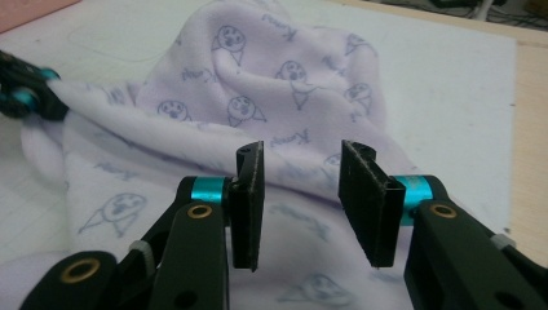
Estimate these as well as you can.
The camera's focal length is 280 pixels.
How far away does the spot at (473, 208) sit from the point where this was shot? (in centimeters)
That's 17.3 centimeters.

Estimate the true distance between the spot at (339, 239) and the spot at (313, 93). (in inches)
Somewhere around 4.0 inches.

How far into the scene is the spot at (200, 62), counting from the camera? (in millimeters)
Around 212 millimeters.

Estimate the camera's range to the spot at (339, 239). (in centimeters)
Looks like 15.1 centimeters.

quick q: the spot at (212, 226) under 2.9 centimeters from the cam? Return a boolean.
False

